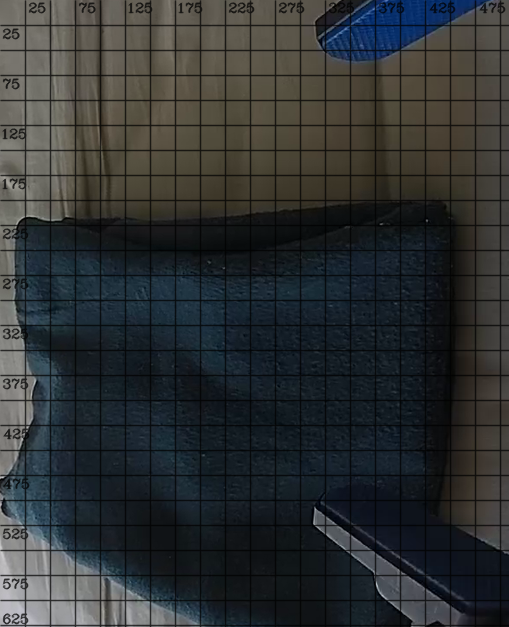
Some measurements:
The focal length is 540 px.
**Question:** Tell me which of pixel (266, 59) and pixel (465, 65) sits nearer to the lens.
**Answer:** pixel (465, 65)

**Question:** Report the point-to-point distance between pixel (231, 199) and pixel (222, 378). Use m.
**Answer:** 0.108

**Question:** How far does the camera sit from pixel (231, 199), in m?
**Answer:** 0.293

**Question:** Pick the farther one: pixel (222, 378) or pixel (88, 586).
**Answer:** pixel (88, 586)

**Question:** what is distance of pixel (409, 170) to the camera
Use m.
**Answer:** 0.242

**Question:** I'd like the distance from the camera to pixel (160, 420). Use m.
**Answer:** 0.250

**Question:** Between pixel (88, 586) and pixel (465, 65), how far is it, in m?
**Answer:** 0.501

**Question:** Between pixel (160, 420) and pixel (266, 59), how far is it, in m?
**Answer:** 0.191

